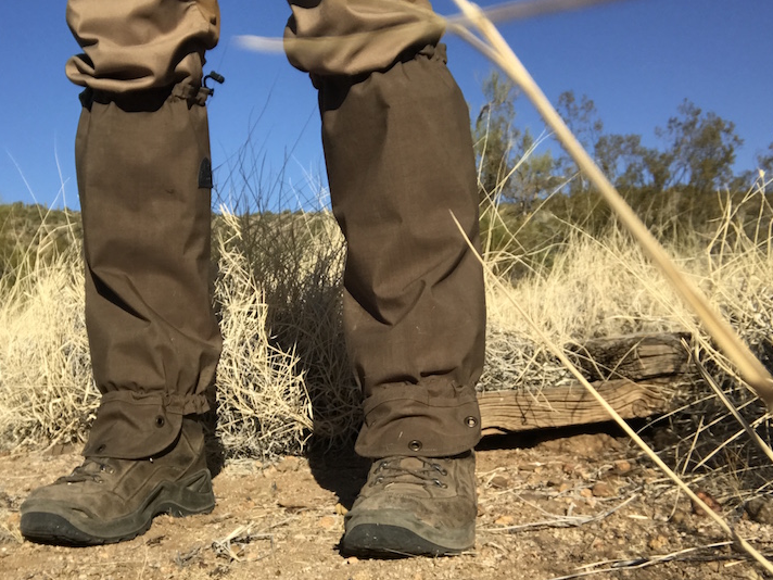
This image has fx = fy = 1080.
Tell me the distance from the camera to pixel column 273, row 376. [cm] -> 164
What's the front-to-back distance from the boot rubber sole at column 118, row 527 to pixel column 524, row 442, relative to the camera (cm)? -> 34
depth check: the hiking boot at column 121, row 494 vs the weathered wooden board at column 569, row 405, which is farther -> weathered wooden board
So how far away from us is pixel column 380, row 146 in this picture (cm)? -> 125
How far is pixel column 430, row 396 from me, looking through this camera (cm)? -> 124
